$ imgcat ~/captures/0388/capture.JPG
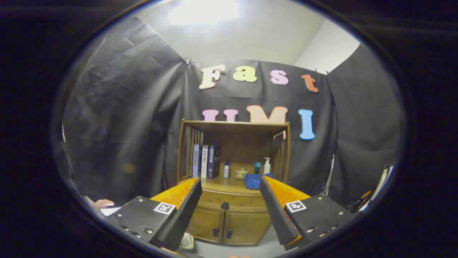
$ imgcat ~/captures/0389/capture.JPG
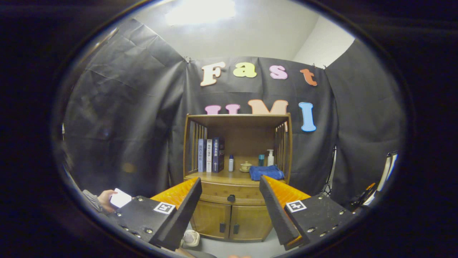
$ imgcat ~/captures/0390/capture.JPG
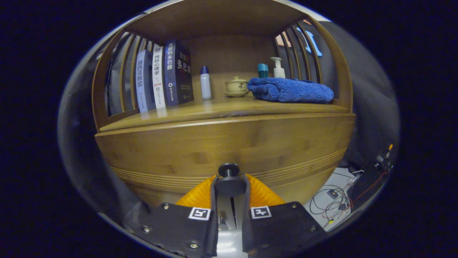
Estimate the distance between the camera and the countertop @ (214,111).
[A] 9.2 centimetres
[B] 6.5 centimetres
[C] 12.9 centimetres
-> [C]
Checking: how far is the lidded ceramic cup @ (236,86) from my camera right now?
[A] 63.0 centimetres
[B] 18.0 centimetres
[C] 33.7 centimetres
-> [C]
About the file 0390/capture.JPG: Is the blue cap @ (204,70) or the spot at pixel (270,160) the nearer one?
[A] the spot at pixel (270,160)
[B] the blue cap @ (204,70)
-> [A]
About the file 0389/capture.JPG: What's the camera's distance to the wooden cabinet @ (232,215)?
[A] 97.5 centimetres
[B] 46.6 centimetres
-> [B]
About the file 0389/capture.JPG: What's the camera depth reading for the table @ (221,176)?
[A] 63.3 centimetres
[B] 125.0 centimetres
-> [A]
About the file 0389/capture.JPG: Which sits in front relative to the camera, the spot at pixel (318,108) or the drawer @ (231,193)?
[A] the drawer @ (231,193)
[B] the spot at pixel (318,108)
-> [A]
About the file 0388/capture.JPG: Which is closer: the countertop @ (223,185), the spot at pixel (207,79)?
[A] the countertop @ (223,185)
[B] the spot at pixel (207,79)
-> [A]
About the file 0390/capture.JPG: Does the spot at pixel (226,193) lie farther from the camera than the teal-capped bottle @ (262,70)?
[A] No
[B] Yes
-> [A]
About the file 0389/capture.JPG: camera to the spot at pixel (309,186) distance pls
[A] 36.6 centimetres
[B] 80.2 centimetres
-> [B]
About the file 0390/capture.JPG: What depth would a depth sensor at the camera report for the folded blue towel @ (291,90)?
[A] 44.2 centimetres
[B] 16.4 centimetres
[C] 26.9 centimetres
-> [B]
